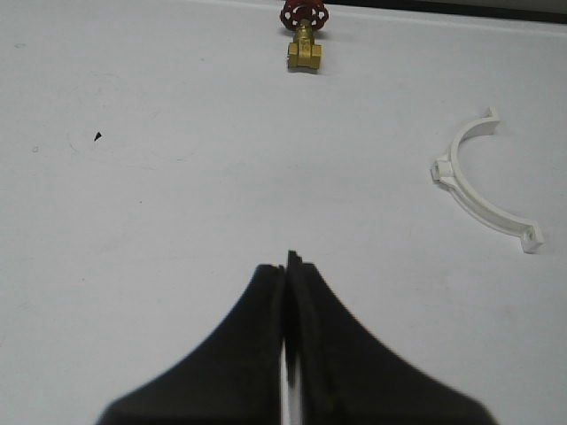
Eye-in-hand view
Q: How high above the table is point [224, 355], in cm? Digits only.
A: 23.4
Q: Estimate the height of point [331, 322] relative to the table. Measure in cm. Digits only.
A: 22.6
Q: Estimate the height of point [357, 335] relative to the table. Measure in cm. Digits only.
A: 23.1
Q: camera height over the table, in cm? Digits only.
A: 31.2
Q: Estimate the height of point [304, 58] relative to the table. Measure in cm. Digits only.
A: 1.6
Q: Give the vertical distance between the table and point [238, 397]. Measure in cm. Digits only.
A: 24.6
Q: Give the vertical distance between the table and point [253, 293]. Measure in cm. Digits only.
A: 21.1
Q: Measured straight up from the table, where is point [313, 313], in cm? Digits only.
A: 22.3
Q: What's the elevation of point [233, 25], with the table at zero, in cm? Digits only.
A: 0.0
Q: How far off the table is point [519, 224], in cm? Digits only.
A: 1.6
